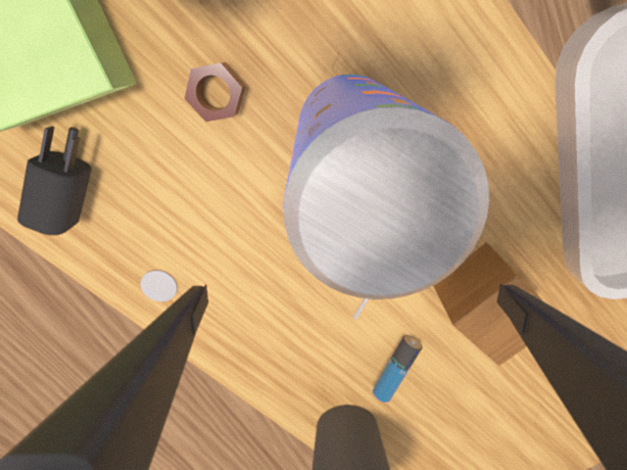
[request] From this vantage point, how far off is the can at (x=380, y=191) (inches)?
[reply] 4.0 inches
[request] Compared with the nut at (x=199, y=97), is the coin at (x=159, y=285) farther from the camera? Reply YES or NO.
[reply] YES
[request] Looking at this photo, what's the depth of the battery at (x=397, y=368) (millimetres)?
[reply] 279 millimetres
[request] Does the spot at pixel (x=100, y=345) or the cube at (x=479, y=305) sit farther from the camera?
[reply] the spot at pixel (x=100, y=345)
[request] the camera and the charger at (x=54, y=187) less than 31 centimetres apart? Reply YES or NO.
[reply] YES
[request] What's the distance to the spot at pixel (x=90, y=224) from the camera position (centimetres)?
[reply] 25.1 centimetres
